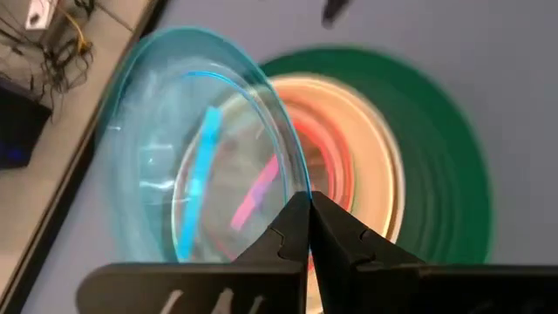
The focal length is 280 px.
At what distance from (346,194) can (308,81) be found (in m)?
0.098

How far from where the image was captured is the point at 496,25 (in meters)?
0.249

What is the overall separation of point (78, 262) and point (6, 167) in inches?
92.78

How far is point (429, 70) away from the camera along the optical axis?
0.257m

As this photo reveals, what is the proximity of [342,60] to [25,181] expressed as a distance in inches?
98.88

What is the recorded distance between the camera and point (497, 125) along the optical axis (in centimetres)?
22.3

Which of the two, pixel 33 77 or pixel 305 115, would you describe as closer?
pixel 305 115

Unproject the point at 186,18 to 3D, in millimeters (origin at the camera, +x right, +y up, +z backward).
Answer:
(-139, 206, -409)

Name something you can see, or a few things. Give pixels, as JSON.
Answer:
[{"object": "small translucent blue plate", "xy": [196, 157]}]

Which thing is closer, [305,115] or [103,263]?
[305,115]

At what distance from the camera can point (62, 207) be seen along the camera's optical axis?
362mm

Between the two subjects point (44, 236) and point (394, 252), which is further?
point (44, 236)

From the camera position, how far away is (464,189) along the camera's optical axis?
0.558 ft

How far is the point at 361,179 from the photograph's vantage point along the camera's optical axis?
0.638 feet

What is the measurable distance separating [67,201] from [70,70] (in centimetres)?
239.5

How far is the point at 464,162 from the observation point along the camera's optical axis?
172 millimetres

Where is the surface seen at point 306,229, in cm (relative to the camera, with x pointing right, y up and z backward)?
(0.7, -1.8, -7.4)

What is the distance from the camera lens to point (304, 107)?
0.229 m
